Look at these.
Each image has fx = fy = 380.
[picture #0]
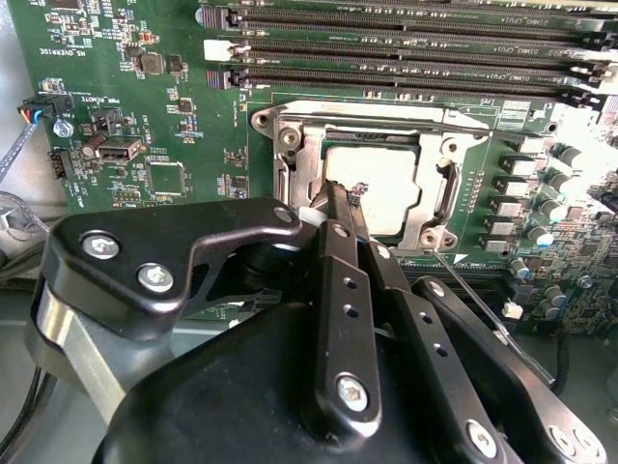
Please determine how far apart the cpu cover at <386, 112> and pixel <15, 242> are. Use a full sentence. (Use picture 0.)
A straight line from the cpu cover at <386, 112> to pixel <15, 242> would be 21.9 cm long.

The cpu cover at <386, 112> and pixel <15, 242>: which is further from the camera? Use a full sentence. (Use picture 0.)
Given the cpu cover at <386, 112> and pixel <15, 242>, the farther one from the lens is pixel <15, 242>.

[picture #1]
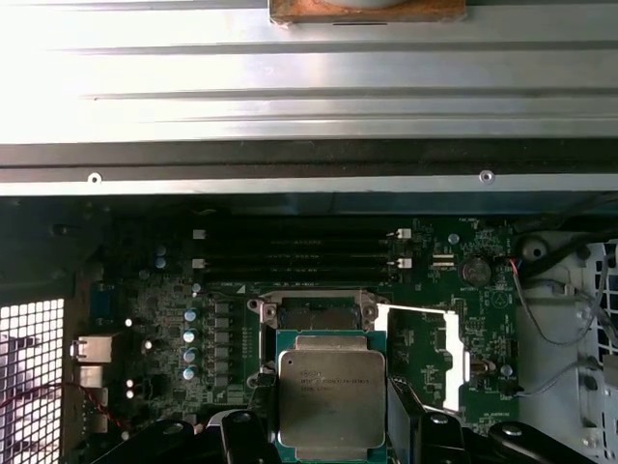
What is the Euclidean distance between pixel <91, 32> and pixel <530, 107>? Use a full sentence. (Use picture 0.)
Taking depth into account, pixel <91, 32> and pixel <530, 107> are 18.2 cm apart.

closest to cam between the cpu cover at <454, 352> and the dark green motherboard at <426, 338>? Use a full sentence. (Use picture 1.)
The cpu cover at <454, 352> and the dark green motherboard at <426, 338> differ in depth, and the closer of them is the cpu cover.

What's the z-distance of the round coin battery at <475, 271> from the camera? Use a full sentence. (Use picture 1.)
The distance from the camera to the round coin battery at <475, 271> is 27.1 cm.

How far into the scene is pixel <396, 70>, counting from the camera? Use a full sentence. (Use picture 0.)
Measured from the camera, pixel <396, 70> is 15.2 cm away.

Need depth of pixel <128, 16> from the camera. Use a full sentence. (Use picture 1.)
The camera depth at pixel <128, 16> is 31.4 cm.

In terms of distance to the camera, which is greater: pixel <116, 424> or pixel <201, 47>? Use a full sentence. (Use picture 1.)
Of the pair pixel <116, 424> and pixel <201, 47>, the one farther out is pixel <201, 47>.

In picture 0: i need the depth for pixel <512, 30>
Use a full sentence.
Pixel <512, 30> appears at a camera distance of 14.3 cm.

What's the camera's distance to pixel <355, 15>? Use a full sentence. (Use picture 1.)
The camera depth at pixel <355, 15> is 30.4 cm.

